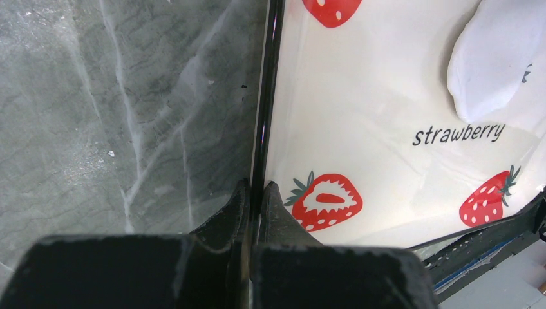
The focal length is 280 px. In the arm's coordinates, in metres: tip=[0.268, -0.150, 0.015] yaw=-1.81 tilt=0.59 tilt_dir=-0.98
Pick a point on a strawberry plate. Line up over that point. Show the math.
Strawberry plate: pixel (396, 176)
Spot straight below the gripper: (256, 182)
Offset right in the image ≈ 0.109 m
Offset up in the image ≈ -0.020 m (measured parallel to the ground, though from here the point appears above the landing spot)
Image right, in the arm's axes = (cos(yaw), sin(yaw)) = (cos(-1.81), sin(-1.81)) = (-0.237, -0.972)
Image up, in the arm's axes = (-sin(yaw), cos(yaw)) = (0.972, -0.237)
Move = offset right × image right + offset up × image up = 0.109 × (-0.237, -0.972) + (-0.020) × (0.972, -0.237) = (-0.045, -0.101) m
Goal = tip + move = (0.268, -0.150) + (-0.045, -0.101) = (0.223, -0.251) m
Length of the move = √((-0.045)² + (-0.101)²) = 0.111 m
Lined up before moving (within 0.02 m)? 0.111 ≥ 0.02, so no
